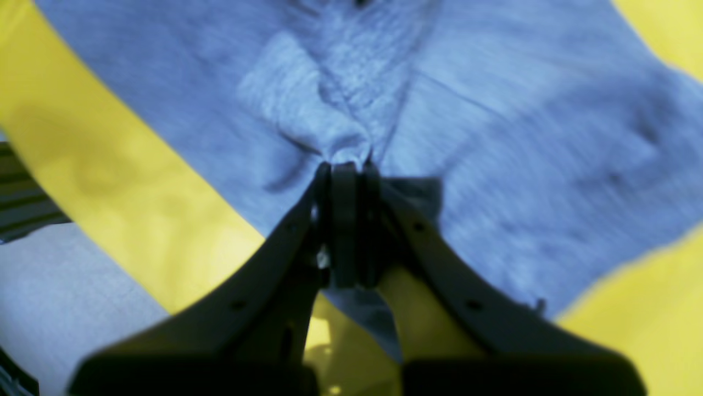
| the spot at pixel column 154, row 307 z-depth | 20.5 cm |
| depth at the spot at pixel column 174, row 261 | 19.8 cm |
| more distant: the spot at pixel column 160, row 120 or the spot at pixel column 166, row 239 | The spot at pixel column 166, row 239 |
| est. distance the spot at pixel column 154, row 307 to the spot at pixel column 207, row 187 | 9.6 cm |
| the spot at pixel column 87, row 212 observed depth | 19.0 cm |
| estimated depth of the spot at pixel column 616, row 320 | 19.6 cm |
| the spot at pixel column 207, row 187 camera range | 18.3 cm |
